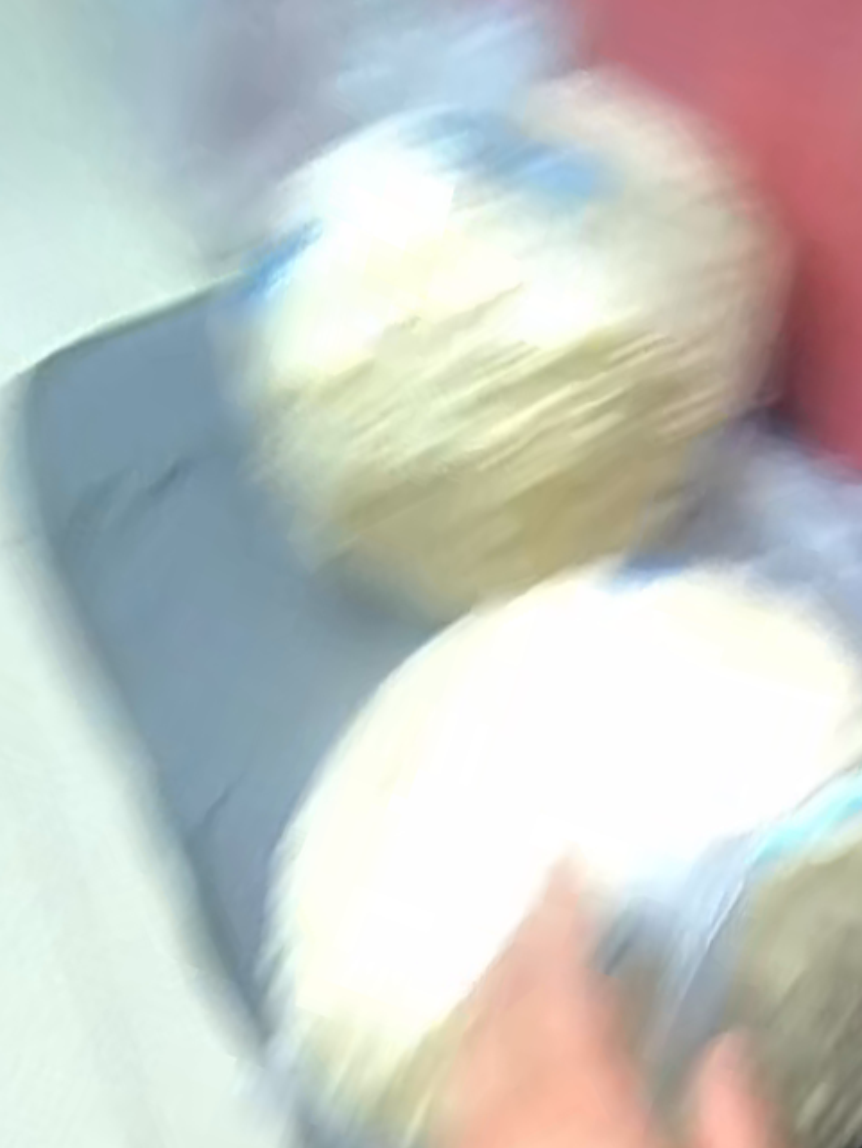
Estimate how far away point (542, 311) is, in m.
0.450
